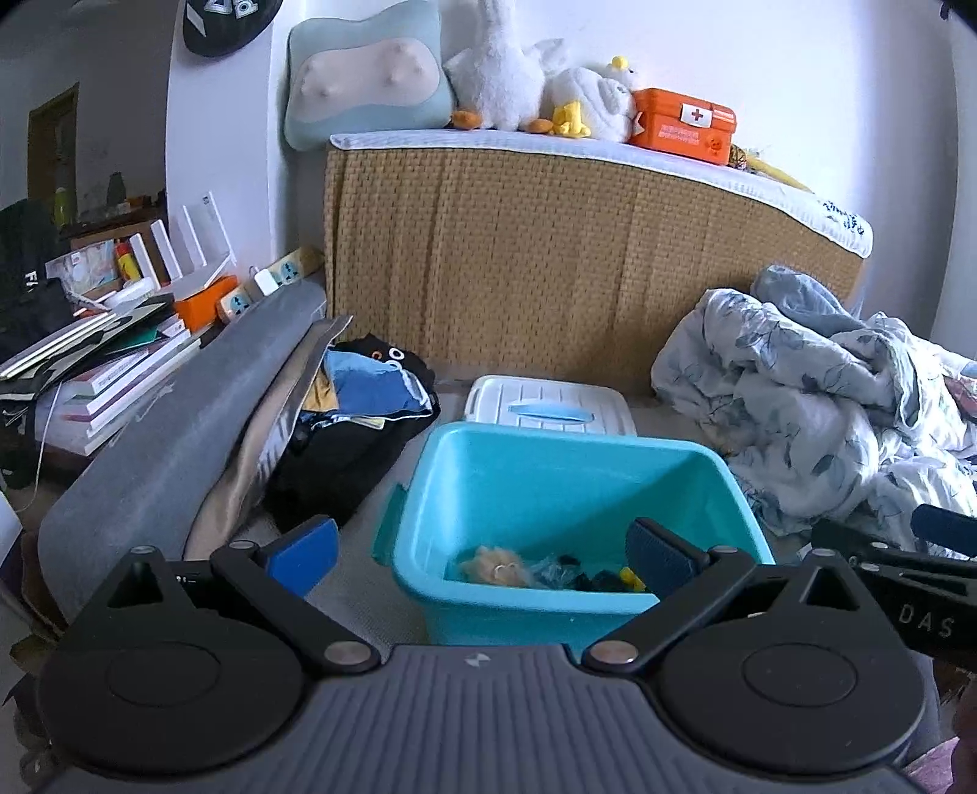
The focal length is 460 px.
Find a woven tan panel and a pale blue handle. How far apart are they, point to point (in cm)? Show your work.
Woven tan panel: at (550, 263), depth ≈ 75.7 cm
Pale blue handle: at (550, 408), depth ≈ 72.8 cm
Difference in the image plane ≈ 25.1 cm
Depth difference = 75.7 - 72.8 = 2.9 cm
Distance = sqrt(difference in the image plane^2 + depth difference^2) = sqrt(25.1^2 + 2.9^2) = 25.3 cm
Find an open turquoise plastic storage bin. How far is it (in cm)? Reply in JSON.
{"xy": [550, 471], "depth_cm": 40.2}
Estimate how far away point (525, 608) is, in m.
0.238
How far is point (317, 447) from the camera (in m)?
0.546
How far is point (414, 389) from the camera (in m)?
0.690
